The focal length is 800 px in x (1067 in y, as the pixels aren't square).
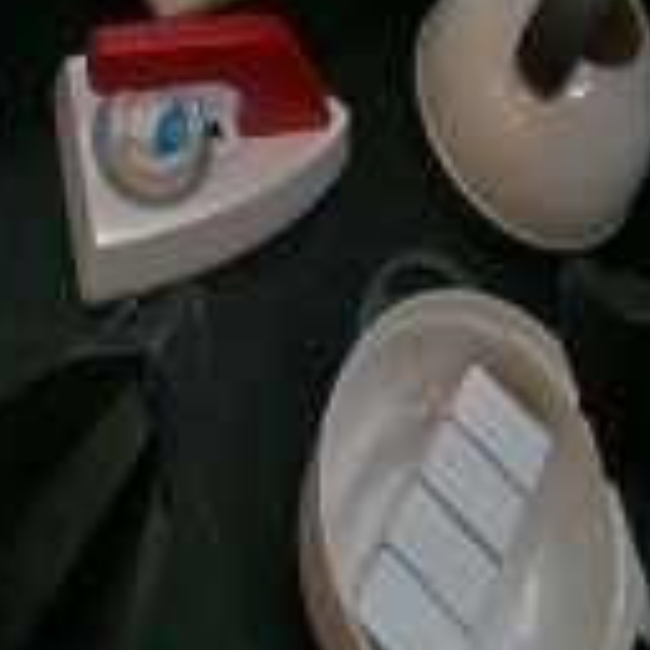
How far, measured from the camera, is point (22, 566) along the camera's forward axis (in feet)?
0.262

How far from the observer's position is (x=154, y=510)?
12.3cm

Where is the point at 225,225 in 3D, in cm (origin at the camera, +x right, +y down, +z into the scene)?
(-3.9, -2.9, 31.2)

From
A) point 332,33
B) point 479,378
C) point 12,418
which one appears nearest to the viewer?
point 12,418

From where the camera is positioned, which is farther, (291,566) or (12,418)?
(291,566)

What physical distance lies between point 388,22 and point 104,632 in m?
0.330

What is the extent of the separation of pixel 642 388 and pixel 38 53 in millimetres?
298

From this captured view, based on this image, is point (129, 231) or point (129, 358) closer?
point (129, 358)

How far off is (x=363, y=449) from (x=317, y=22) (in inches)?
6.92

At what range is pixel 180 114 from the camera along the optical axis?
29.6 cm

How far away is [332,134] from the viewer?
0.332 meters

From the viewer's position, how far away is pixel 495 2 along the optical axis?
33.8cm

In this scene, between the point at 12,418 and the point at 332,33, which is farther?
the point at 332,33

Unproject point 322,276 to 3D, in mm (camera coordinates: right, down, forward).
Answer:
(-1, -16, 340)

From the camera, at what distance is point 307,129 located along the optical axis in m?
0.328

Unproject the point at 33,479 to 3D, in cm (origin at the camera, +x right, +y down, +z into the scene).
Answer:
(-3.1, 1.2, 8.7)

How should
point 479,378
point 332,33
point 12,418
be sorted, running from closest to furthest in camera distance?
point 12,418 < point 479,378 < point 332,33

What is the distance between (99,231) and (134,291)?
28 mm

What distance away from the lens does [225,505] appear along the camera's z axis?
297mm

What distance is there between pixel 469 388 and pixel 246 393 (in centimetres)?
8.6

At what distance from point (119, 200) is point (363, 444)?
4.40 inches

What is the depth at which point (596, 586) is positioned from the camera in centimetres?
28.2

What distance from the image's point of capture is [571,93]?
33.0cm
